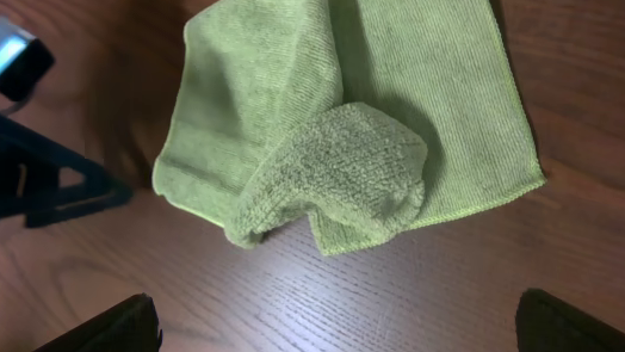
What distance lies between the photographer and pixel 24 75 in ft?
0.87

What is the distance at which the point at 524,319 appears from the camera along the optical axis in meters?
0.09

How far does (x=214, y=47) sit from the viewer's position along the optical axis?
0.993 ft

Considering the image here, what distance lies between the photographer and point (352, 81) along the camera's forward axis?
258 millimetres

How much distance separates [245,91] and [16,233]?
0.31 metres

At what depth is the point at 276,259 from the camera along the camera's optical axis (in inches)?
11.30

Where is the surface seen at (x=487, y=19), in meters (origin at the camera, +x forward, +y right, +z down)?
(0.225, 0.104, -0.093)

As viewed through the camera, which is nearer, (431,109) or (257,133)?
(431,109)

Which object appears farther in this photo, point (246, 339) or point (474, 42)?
point (246, 339)

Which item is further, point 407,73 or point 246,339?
point 246,339

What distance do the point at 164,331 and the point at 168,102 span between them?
19.3 centimetres

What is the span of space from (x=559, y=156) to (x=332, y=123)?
0.13 metres

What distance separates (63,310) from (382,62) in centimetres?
37.5

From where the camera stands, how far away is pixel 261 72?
0.29 meters

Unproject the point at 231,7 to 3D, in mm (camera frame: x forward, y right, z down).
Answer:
(287, -59, -123)

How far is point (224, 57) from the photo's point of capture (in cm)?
30.0

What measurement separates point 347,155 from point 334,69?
57mm

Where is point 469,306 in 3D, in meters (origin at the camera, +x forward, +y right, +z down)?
(0.231, 0.096, 0.080)

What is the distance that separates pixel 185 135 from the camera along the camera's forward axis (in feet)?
1.05

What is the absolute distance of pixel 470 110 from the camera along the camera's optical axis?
0.23 m

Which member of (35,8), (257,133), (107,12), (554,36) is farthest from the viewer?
(35,8)

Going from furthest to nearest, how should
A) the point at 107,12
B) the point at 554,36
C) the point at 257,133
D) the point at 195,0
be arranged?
the point at 107,12
the point at 195,0
the point at 257,133
the point at 554,36

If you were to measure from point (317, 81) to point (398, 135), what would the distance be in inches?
2.32
